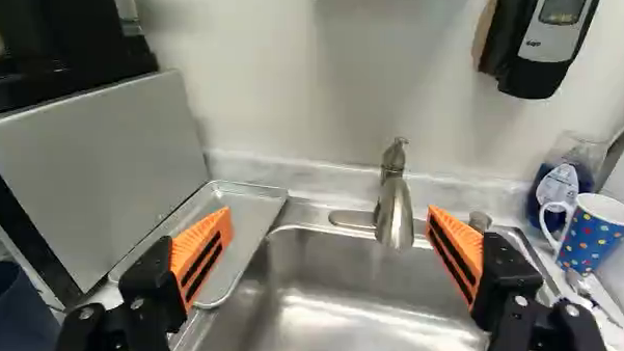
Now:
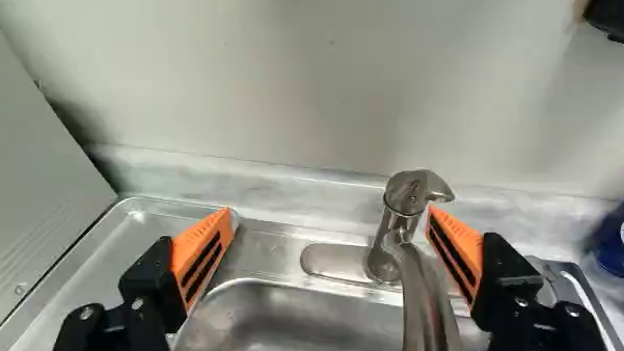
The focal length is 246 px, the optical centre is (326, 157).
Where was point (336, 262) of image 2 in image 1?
[353, 219]
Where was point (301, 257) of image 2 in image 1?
[329, 216]
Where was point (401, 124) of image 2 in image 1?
[392, 129]
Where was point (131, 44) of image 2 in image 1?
[242, 83]
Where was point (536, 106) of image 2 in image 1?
[467, 117]
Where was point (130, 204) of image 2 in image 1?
[215, 184]
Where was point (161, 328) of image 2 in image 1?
on the gripper
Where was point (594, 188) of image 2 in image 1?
[516, 172]
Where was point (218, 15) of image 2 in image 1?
[295, 69]
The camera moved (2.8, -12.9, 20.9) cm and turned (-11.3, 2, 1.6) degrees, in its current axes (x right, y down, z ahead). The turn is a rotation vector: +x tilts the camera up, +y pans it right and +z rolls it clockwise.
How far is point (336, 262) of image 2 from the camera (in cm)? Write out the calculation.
Match in image 1: (353, 219)
Lens distortion: small
Corrected for the turn = (353, 219) rotated by (11.3, -2, -1.6) degrees = (345, 168)
Shift in y = 168 - 262 = -94 px
Pixels from centre = 168 - 157 = 11 px
Depth = (focal length * move down - pixels from centre * move ahead) / shift = (246 * (-12.9) - 11 * 20.9) / (-94) = (-3173.4 - 229.9) / (-94) = -3403.3 / (-94) = 36.2 cm
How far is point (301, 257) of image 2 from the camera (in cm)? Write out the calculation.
Match in image 1: (329, 216)
Lens distortion: small
Corrected for the turn = (329, 216) rotated by (11.3, -2, -1.6) degrees = (321, 166)
Shift in y = 166 - 257 = -91 px
Pixels from centre = 166 - 157 = 9 px
Depth = (focal length * move down - pixels from centre * move ahead) / shift = (246 * (-12.9) - 9 * 20.9) / (-91) = (-3173.4 - 188.1) / (-91) = -3361.5 / (-91) = 36.9 cm
